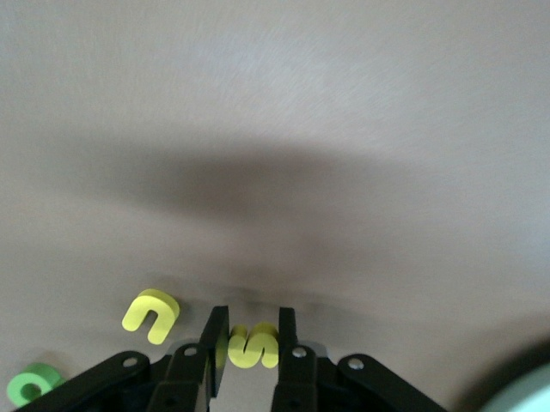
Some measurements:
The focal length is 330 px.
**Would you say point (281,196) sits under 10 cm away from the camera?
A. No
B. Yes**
A.

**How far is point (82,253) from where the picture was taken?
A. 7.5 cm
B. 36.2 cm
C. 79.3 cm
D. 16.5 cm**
D.

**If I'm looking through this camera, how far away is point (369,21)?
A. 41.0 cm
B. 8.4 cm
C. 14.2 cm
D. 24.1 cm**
C.

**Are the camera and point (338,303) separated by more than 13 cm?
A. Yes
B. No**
A.

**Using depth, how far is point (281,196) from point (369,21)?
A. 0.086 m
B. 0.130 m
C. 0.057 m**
A.

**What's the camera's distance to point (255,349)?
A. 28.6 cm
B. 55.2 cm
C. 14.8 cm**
C.

